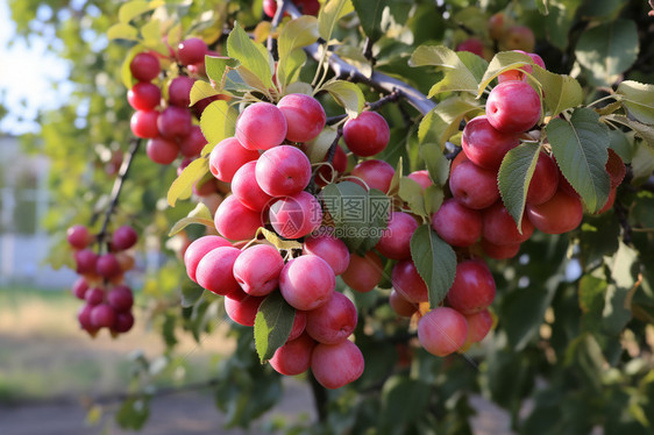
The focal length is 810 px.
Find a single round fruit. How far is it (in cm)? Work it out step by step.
Location: (485, 143)
Endpoints: (461, 142), (517, 145)
Apparent size = sqrt((517 - 461)**2 + (145 - 142)**2) = 56 px
True size ~ 3.0 cm
Depth = focal length * true size / apparent size = 810 * 3.0 / 56 = 43.4 cm
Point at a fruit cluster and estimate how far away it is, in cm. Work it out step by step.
Location: (489, 212)
Endpoints: (438, 354), (542, 63)
Apparent size = sqrt((542 - 438)**2 + (354 - 63)**2) = 309 px
True size ~ 17.4 cm
Depth = focal length * true size / apparent size = 810 * 17.4 / 309 = 45.6 cm
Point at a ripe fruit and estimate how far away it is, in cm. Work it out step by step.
Location: (307, 282)
Endpoints: (282, 294), (332, 270)
Apparent size = sqrt((332 - 282)**2 + (294 - 270)**2) = 55 px
True size ~ 2.8 cm
Depth = focal length * true size / apparent size = 810 * 2.8 / 55 = 41.2 cm
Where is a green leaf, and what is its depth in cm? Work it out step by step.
Location: (582, 155)
Endpoints: (573, 112), (597, 209)
Apparent size = sqrt((597 - 573)**2 + (209 - 112)**2) = 100 px
True size ~ 5.2 cm
Depth = focal length * true size / apparent size = 810 * 5.2 / 100 = 42.1 cm
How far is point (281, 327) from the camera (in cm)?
41.4
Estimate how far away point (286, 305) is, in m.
0.422
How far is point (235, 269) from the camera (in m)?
0.412
